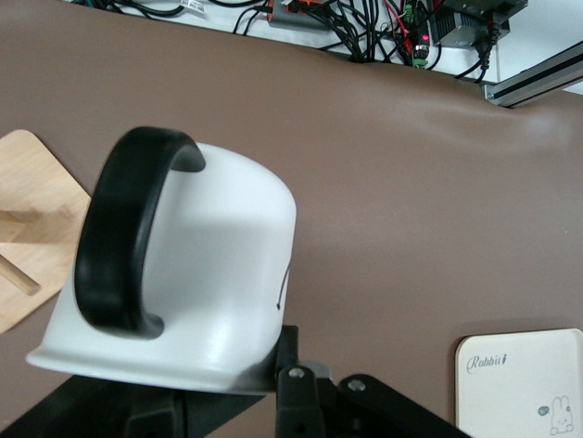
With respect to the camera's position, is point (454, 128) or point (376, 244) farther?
point (454, 128)

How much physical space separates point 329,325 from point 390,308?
0.103 meters

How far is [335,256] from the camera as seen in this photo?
51.4cm

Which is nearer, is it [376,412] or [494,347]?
[376,412]

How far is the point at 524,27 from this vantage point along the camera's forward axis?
690 millimetres

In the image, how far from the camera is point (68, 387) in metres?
0.105

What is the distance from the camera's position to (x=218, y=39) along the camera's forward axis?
0.482 meters

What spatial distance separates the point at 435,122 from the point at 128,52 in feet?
1.525

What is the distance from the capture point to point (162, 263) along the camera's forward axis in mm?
113

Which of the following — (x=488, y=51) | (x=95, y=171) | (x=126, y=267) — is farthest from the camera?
(x=488, y=51)

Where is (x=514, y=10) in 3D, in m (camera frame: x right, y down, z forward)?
(0.345, -0.321, 0.550)

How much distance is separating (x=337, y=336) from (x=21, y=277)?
14.98 inches

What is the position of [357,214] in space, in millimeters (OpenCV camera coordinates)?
(97, -6, 530)

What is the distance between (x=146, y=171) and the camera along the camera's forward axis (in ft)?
0.283

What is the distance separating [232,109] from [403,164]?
0.276 meters

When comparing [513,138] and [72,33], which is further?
[513,138]

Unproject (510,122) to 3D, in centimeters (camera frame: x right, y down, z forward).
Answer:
(39.9, -17.7, 64.8)

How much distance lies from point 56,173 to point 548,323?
80.9 cm

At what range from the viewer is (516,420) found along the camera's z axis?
0.599 meters

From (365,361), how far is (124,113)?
1.517 ft

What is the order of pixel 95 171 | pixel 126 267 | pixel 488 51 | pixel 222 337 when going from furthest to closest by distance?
pixel 488 51, pixel 95 171, pixel 222 337, pixel 126 267

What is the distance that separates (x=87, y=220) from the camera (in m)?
0.081

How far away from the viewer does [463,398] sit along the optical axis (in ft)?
1.851
